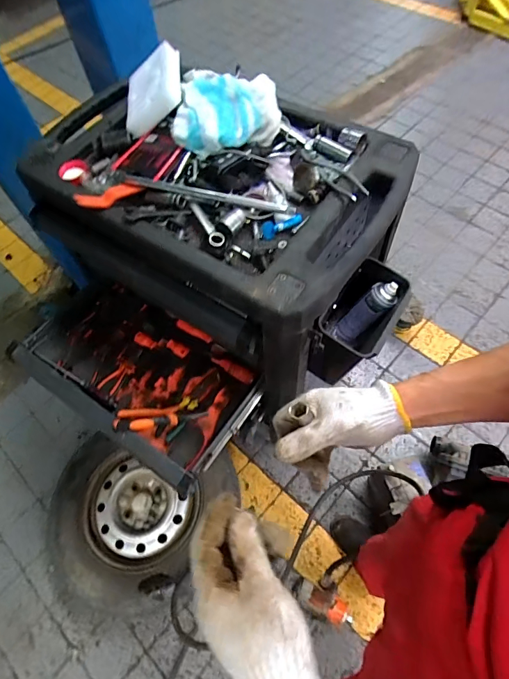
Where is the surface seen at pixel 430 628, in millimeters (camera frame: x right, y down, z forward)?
(184, 301, 418)

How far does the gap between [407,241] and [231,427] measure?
55.02 inches

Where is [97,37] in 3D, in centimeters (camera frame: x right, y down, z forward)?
(-47.4, -90.9, 119.8)

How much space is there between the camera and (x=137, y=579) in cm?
115.0

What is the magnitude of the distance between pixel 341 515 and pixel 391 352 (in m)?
0.655

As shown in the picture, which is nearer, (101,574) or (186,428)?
(186,428)

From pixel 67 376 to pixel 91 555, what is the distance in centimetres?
61.1

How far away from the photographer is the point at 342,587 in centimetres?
123.1

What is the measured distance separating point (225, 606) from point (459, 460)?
3.530 ft

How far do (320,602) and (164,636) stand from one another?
0.488 metres

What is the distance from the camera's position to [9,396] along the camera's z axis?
1.628 metres

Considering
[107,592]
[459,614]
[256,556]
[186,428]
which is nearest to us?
[256,556]

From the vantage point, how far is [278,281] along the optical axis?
63.6 centimetres

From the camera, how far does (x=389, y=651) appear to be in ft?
1.724

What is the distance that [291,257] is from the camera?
2.127 feet

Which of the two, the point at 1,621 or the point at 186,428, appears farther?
the point at 1,621

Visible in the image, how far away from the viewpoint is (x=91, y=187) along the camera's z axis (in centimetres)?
80.5

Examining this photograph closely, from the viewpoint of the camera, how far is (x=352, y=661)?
3.772 ft

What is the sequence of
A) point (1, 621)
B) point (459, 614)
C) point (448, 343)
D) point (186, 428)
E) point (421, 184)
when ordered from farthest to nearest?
point (421, 184) > point (448, 343) > point (1, 621) > point (186, 428) > point (459, 614)

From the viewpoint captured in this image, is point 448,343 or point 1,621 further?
point 448,343

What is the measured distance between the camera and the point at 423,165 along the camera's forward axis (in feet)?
6.936

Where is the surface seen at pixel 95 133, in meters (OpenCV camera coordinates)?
(-0.330, -0.428, 0.827)

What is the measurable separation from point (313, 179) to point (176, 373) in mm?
525
